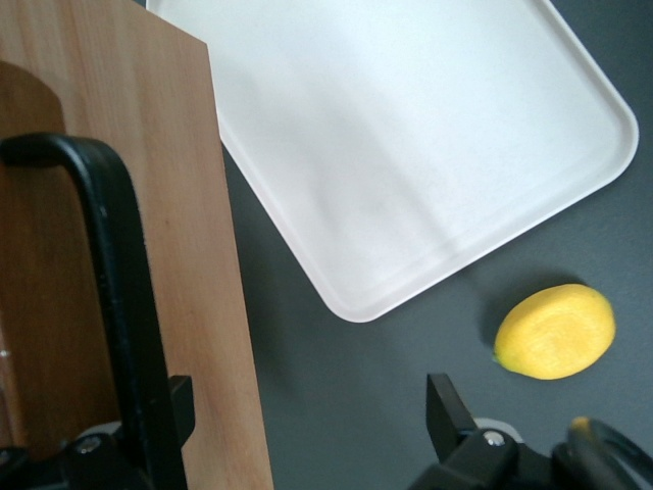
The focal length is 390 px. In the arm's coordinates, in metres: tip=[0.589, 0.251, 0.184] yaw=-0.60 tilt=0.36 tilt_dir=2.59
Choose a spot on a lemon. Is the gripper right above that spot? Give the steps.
Lemon: pixel (554, 332)
Spot straight below the gripper: (401, 273)
Error right in the picture ~ 0.114 m
Error up in the picture ~ -0.028 m
Picture right, in the arm's axes = (cos(yaw), sin(yaw)) = (cos(-0.60), sin(-0.60)) = (0.825, -0.565)
Picture up, in the arm's axes = (-sin(yaw), cos(yaw)) = (0.565, 0.825)
Move = error right * picture right + error up * picture up = 0.114 * (0.825, -0.565) + (-0.028) * (0.565, 0.825) = (0.078, -0.088) m
Target = tip + move = (0.589, 0.251) + (0.078, -0.088) = (0.667, 0.163) m
Length of the move = sqrt(0.078**2 + (-0.088)**2) = 0.118 m
Lined up (within 0.02 m)? 0.118 >= 0.02, so no
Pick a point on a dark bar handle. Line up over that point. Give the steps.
Dark bar handle: pixel (118, 295)
Spot straight below the gripper: (401, 273)
Error right in the picture ~ -0.023 m
Error up in the picture ~ 0.050 m, ignoring height (the point only appears below the landing spot because of the viewpoint)
Picture right, in the arm's axes = (cos(yaw), sin(yaw)) = (cos(-0.60), sin(-0.60)) = (0.825, -0.565)
Picture up, in the arm's axes = (-sin(yaw), cos(yaw)) = (0.565, 0.825)
Move = error right * picture right + error up * picture up = -0.023 * (0.825, -0.565) + 0.050 * (0.565, 0.825) = (0.009, 0.054) m
Target = tip + move = (0.589, 0.251) + (0.009, 0.054) = (0.598, 0.305) m
Length of the move = sqrt(0.009**2 + 0.054**2) = 0.055 m
Lined up to begin with (within 0.02 m)? 0.055 >= 0.02, so no
